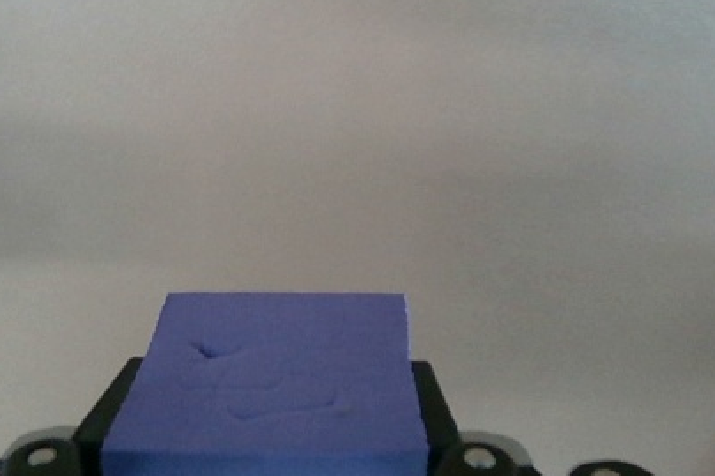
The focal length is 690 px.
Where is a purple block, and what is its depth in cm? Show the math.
Location: (266, 446)
Edges: (108, 434), (423, 434)
Span in the image = 423 − 108 = 315 px
Actual span ≈ 5.5 cm
Distance = focal length × actual span ÷ span in the image = 690 × 5.5 ÷ 315 = 12.0 cm
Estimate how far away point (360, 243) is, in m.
0.350
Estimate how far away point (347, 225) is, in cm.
34.7
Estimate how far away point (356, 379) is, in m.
0.135
